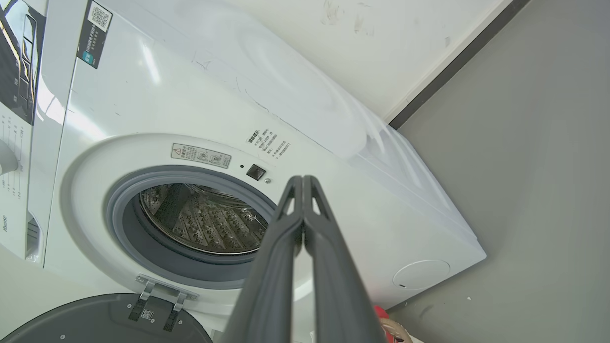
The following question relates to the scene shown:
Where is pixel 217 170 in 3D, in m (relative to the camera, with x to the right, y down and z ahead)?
(-0.131, -0.002, 0.368)

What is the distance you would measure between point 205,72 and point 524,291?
1.984ft

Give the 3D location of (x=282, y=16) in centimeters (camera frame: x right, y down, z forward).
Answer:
(-7.2, -48.5, 76.1)

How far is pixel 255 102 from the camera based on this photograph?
0.944 ft

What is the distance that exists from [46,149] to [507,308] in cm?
77.9

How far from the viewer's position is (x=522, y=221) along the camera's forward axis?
18.81 inches

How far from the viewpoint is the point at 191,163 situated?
0.359m

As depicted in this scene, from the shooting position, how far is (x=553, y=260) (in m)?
0.408

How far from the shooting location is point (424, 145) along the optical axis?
818mm

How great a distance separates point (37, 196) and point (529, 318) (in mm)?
840

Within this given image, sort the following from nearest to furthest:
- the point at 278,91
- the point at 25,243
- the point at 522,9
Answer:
the point at 278,91
the point at 25,243
the point at 522,9

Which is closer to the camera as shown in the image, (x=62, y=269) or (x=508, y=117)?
(x=62, y=269)

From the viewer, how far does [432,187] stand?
1.957 ft

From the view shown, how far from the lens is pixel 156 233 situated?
1.829 feet

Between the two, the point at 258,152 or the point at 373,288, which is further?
the point at 373,288

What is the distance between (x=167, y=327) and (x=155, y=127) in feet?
1.520

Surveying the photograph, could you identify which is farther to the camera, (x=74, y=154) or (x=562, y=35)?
(x=562, y=35)

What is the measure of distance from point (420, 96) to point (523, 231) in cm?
57.7

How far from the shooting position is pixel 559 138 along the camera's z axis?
1.608 ft

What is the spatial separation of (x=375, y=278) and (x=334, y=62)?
0.680 metres

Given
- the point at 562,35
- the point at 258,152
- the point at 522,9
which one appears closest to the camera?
the point at 258,152

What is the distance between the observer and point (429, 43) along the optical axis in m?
0.787

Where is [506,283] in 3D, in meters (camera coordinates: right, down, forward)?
(0.371, 0.207, 0.449)
